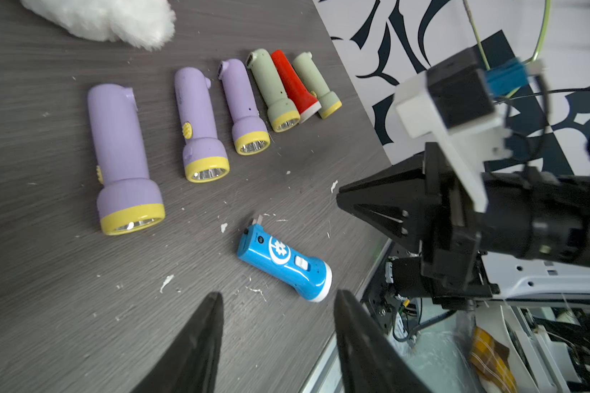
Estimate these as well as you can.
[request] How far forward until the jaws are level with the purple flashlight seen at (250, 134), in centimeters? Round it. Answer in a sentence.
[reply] The forward distance from the fingertips along the gripper's axis to the purple flashlight seen at (250, 134) is 21 cm.
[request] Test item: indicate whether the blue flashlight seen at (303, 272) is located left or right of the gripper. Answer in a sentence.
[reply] The blue flashlight seen at (303, 272) is positioned to the gripper's right.
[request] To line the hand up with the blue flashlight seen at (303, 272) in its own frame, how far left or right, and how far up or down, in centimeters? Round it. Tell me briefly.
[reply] You'd move 3 cm to the right and 14 cm down.
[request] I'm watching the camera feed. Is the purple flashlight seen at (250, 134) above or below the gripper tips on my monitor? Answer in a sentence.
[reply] In the image, the purple flashlight seen at (250, 134) is above the gripper tips.
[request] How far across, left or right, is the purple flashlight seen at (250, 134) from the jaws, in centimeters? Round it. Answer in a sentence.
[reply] To be in line with the purple flashlight seen at (250, 134), the fingertips should slide 3 cm to the left.
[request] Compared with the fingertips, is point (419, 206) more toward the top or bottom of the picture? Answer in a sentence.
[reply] Point (419, 206) is nearer the top of the picture than the fingertips.
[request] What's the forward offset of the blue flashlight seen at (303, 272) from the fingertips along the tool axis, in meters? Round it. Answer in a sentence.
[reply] The fingertips would draw even with the blue flashlight seen at (303, 272) after a forward move of 0.13 m.
